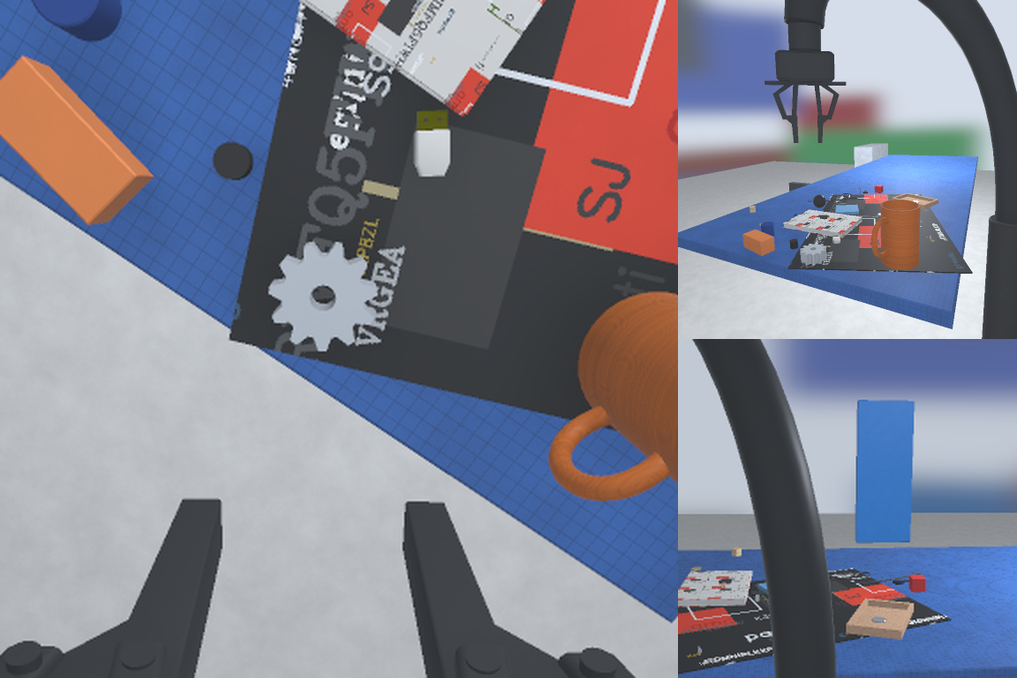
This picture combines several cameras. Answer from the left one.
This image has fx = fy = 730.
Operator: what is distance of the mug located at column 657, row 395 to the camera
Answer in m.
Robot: 0.281m
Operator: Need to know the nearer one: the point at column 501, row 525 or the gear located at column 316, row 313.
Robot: The gear located at column 316, row 313
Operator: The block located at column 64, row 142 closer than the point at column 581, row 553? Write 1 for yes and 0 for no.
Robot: 1
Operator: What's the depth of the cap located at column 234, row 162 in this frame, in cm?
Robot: 33.5cm
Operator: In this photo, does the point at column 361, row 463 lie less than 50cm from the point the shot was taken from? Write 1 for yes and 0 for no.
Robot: 0
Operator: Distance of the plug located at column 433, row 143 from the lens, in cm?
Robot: 33.8cm
